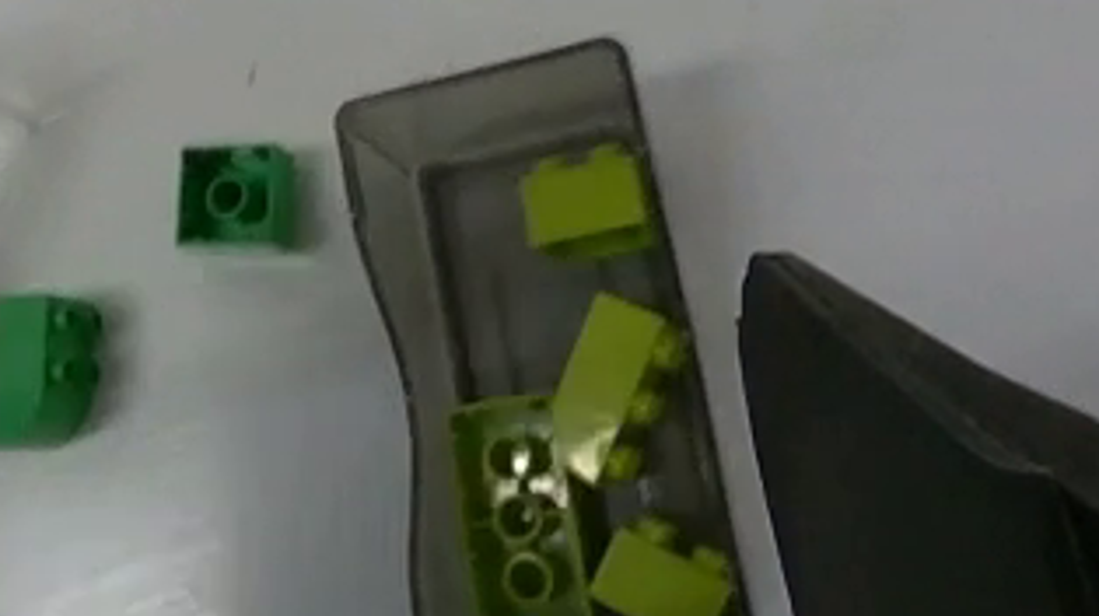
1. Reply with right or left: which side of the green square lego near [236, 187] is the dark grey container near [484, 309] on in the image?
right
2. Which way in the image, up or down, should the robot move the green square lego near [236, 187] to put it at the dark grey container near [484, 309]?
down
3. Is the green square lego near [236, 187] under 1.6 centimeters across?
No.
